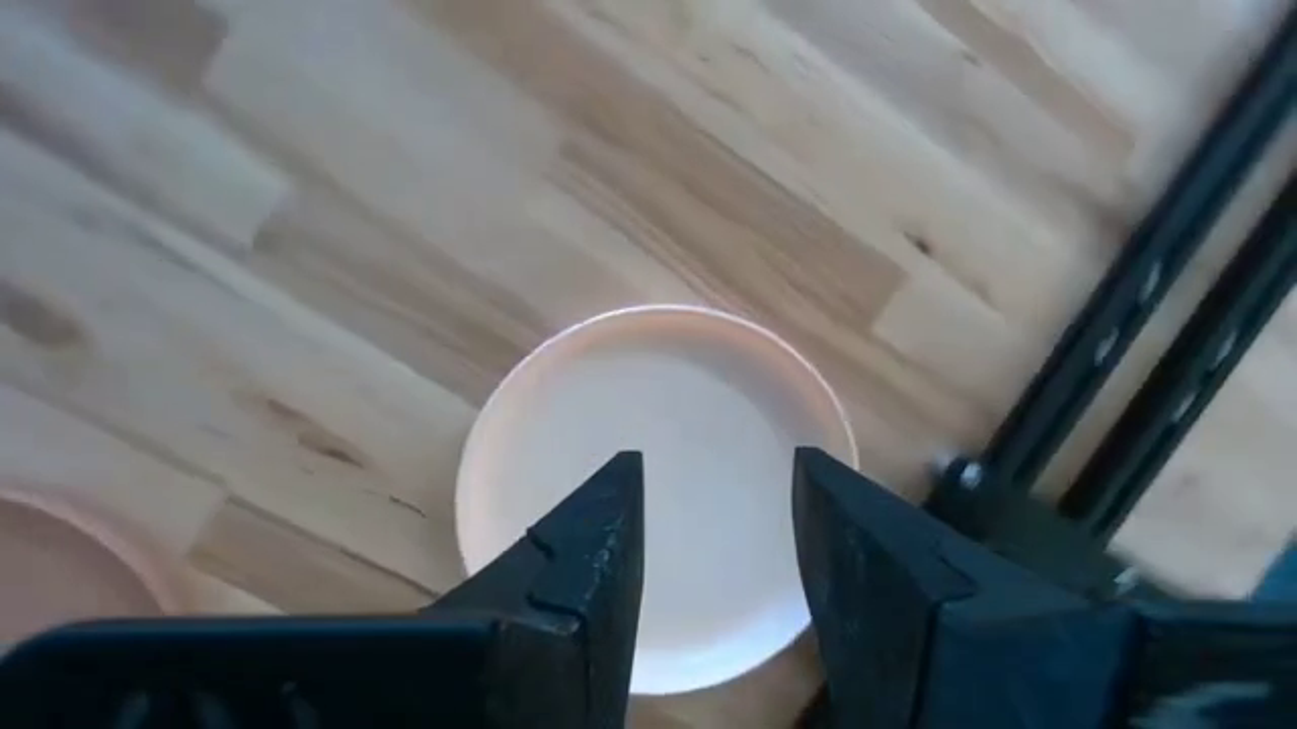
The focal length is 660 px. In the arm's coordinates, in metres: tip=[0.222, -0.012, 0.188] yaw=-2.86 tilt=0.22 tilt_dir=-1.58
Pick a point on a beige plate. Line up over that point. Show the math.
Beige plate: at (673, 383)
Where the gripper would land: (656, 342)
Error right in the image ~ 0.009 m
Error up in the image ~ -0.020 m
Image right, in the arm's axes = (cos(yaw), sin(yaw)) = (cos(-2.86), sin(-2.86)) = (-0.961, -0.278)
Image up, in the arm's axes = (-sin(yaw), cos(yaw)) = (0.278, -0.961)
Move = error right * image right + error up * image up = 0.009 * (-0.961, -0.278) + (-0.020) * (0.278, -0.961) = (-0.014, 0.017) m
Goal = tip + move = (0.222, -0.012) + (-0.014, 0.017) = (0.208, 0.005) m
Length of the move = sqrt((-0.014)**2 + 0.017**2) = 0.022 m
Lined up to begin with (within 0.02 m)? 0.022 >= 0.02, so no
